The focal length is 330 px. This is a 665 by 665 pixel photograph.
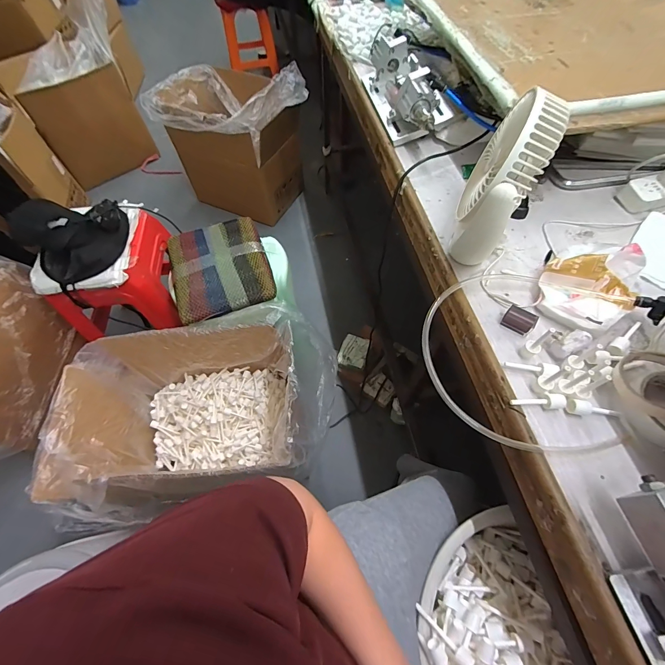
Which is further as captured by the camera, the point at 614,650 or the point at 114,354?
the point at 114,354

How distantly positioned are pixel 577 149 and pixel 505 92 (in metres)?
0.274

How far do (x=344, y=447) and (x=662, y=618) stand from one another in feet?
2.780

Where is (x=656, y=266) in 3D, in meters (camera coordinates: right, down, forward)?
(0.529, -0.107, 0.532)

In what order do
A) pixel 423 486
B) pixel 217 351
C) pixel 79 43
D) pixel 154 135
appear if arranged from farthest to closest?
pixel 154 135 > pixel 79 43 > pixel 217 351 > pixel 423 486

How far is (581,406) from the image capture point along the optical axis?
0.398 meters

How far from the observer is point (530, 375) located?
0.434 m

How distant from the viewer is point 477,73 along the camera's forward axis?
0.569 m

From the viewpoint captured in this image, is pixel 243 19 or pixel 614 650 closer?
pixel 614 650

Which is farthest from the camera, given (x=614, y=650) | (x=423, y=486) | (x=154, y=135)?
(x=154, y=135)

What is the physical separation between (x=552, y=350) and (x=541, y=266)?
15.9 centimetres

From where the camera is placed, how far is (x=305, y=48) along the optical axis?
187.8 cm

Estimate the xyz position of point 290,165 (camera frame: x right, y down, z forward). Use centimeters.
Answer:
(-19.4, -76.8, 149.8)

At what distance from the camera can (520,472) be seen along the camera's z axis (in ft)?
1.324

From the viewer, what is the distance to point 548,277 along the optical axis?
489mm

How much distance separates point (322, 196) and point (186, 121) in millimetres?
714

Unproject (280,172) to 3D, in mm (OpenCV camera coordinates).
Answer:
(-233, -722, 1468)

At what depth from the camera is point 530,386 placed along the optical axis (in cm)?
42.6

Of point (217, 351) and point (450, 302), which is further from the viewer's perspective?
point (217, 351)

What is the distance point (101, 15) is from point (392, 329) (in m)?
2.006

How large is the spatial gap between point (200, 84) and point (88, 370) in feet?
4.431

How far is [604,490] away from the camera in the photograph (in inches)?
14.28

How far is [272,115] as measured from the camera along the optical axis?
123.3 cm
